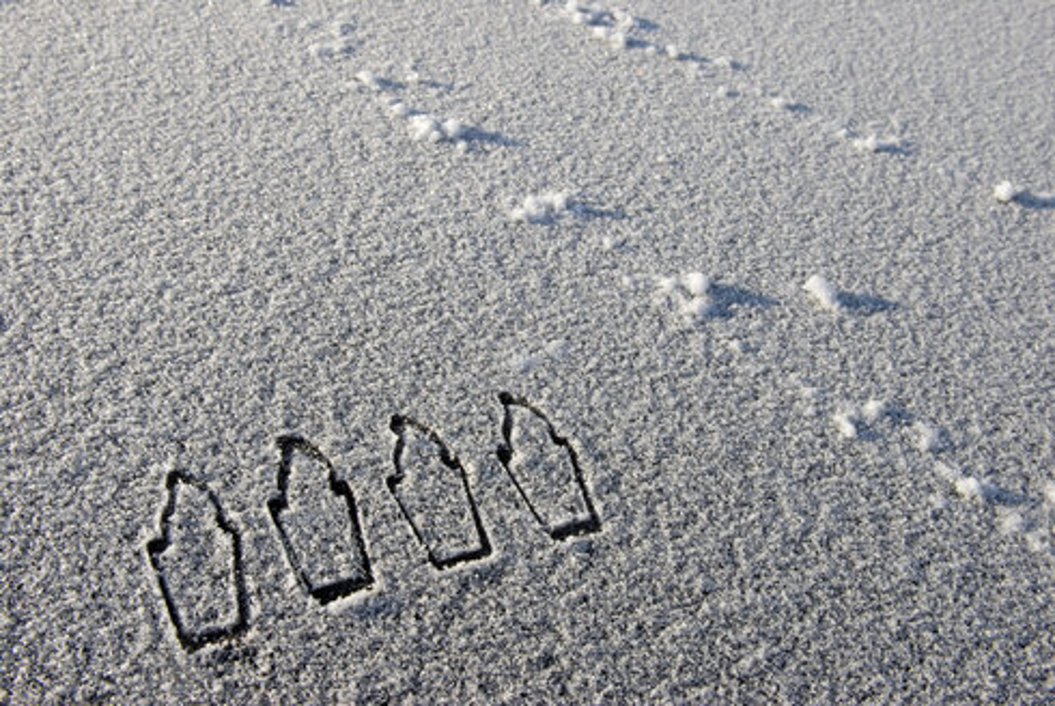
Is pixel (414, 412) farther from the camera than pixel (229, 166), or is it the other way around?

pixel (229, 166)

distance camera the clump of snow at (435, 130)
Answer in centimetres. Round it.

80 cm

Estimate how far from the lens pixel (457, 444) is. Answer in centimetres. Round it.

62 cm

